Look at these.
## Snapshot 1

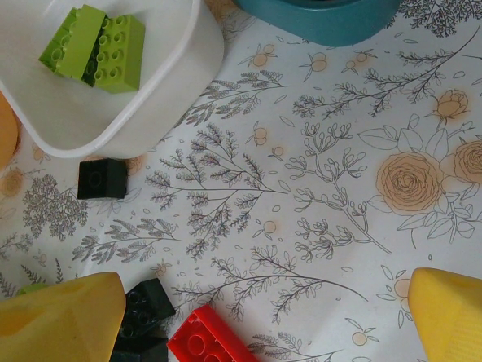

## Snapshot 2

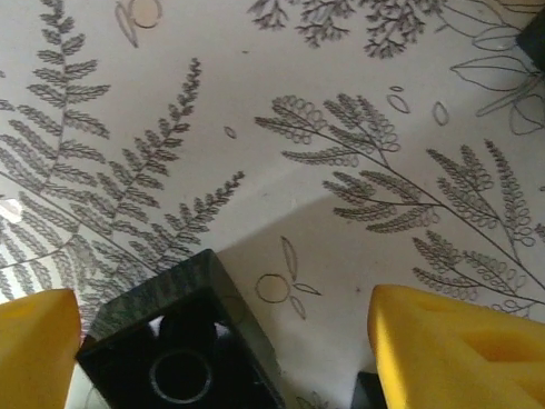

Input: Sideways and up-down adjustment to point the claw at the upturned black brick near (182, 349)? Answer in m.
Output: Left: 0.009 meters and down: 0.003 meters.
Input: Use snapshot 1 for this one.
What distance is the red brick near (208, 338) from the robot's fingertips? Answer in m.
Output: 0.142 meters.
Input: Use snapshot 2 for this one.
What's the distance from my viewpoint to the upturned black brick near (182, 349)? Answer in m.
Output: 0.087 meters.
